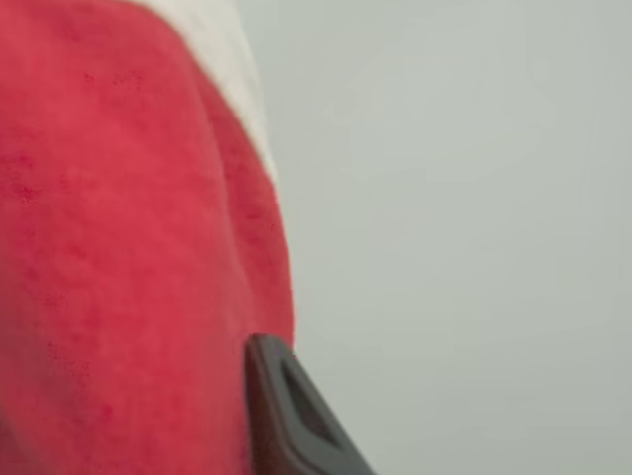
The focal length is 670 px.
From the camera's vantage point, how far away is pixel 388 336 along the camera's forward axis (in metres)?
0.54

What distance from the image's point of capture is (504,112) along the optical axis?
50.2cm

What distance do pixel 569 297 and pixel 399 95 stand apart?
0.18 meters

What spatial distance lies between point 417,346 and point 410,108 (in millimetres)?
175

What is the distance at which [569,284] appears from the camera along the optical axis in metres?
0.51

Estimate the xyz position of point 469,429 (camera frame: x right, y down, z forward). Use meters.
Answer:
(0.113, 0.147, 0.538)

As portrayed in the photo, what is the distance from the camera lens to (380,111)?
1.698 feet

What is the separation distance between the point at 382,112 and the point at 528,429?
0.26 meters

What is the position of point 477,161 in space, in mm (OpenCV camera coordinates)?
(106, -51, 510)

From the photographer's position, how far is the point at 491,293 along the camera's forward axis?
1.705 ft

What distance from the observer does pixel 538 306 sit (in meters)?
0.51

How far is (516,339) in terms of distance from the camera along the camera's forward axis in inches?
20.51

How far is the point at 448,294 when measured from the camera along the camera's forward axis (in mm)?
526

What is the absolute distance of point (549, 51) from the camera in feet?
1.61

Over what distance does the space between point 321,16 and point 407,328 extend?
0.787 ft

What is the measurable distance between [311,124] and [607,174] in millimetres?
195

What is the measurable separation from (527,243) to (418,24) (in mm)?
168

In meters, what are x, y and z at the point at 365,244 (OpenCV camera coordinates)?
(0.035, 0.006, 0.536)
